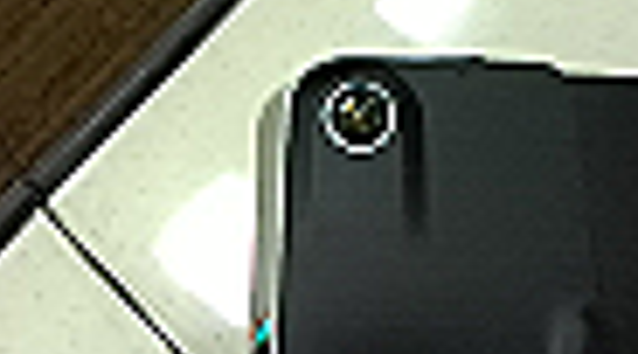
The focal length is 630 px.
For this image, determine the depth of the point at x=58, y=295. -> 0.695 meters
Estimate the real-world distance between the point at x=280, y=322 and the point at x=93, y=128. -> 0.414 meters
How far is it from the point at x=128, y=288 over to the point at x=156, y=128? -> 0.175 meters
How far is the point at x=592, y=17 to the point at x=176, y=121? -> 0.546 meters
Camera-to-point at x=93, y=128 range? -> 0.725 meters
